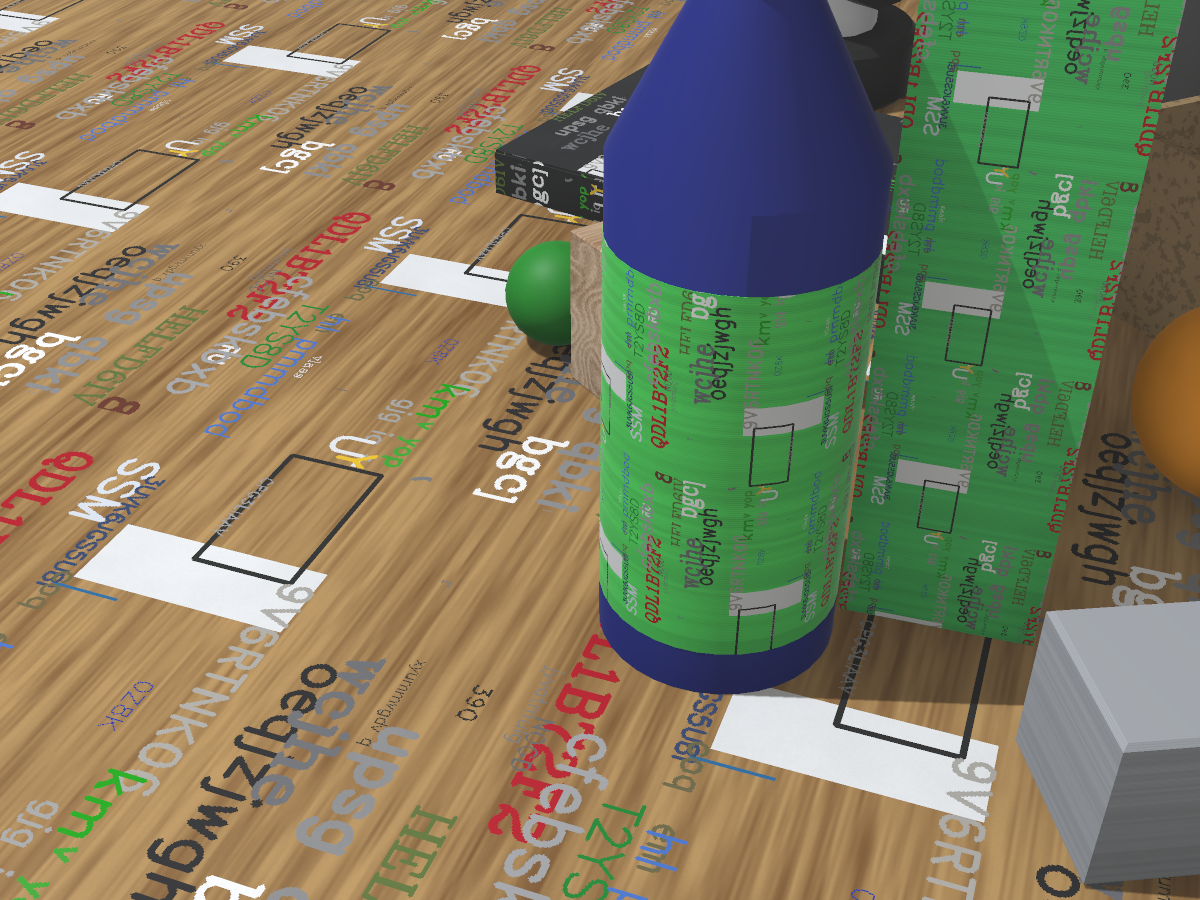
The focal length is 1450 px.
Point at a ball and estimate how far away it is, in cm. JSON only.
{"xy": [542, 293], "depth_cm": 53.6}
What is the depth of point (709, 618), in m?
0.390
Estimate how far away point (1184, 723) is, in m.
0.331
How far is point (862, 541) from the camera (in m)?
0.419
